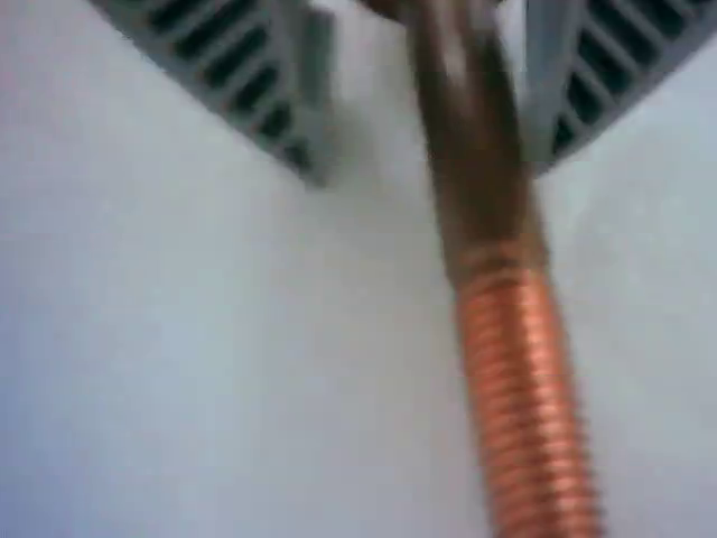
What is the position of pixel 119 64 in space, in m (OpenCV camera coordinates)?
(-0.055, -0.047, 0.116)

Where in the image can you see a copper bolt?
[503,335]

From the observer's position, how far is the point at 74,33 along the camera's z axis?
11.3 cm

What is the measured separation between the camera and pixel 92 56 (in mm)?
115

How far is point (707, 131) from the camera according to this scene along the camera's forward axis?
0.393ft

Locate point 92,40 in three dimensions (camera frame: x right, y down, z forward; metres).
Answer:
(-0.060, -0.051, 0.114)

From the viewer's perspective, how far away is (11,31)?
0.11 meters

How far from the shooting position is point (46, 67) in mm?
116

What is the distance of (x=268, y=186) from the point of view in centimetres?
12.6

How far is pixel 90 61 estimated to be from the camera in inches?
4.54

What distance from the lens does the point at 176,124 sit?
0.12 m
